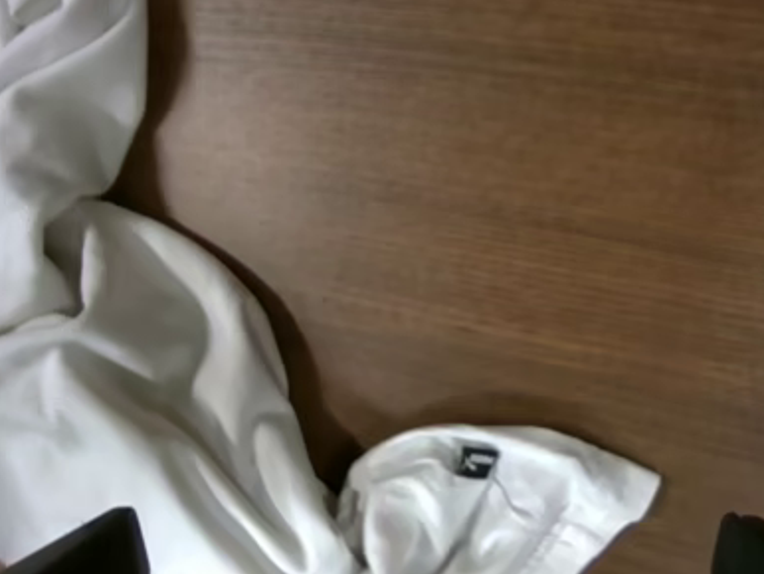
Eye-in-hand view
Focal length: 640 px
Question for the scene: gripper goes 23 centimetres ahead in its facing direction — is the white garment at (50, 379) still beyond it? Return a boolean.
False
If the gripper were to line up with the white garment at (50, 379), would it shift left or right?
Left.
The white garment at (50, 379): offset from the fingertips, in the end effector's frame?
Left by 16.3 centimetres; down by 6.5 centimetres; forward by 15.4 centimetres.
